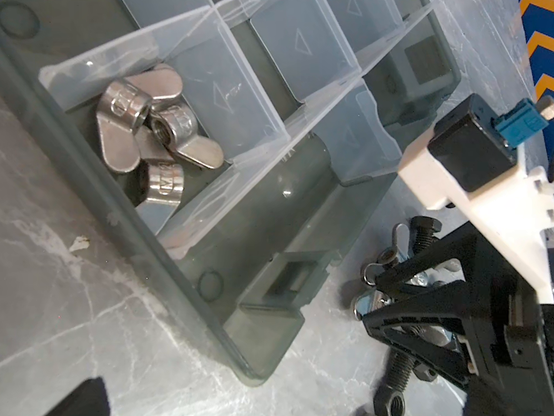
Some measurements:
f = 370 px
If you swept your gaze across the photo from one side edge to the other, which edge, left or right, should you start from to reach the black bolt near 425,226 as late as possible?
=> left
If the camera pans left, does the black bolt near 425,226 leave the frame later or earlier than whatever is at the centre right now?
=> earlier
